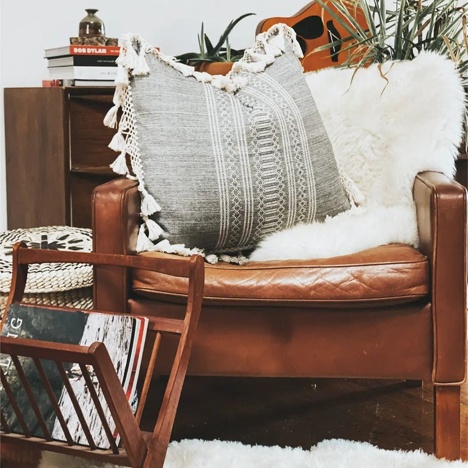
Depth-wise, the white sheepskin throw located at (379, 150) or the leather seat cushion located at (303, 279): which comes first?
leather seat cushion
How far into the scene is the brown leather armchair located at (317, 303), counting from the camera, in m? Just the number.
1.79
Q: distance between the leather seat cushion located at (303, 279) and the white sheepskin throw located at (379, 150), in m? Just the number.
0.45
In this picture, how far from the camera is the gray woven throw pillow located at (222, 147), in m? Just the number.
1.91
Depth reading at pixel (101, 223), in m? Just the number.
1.80
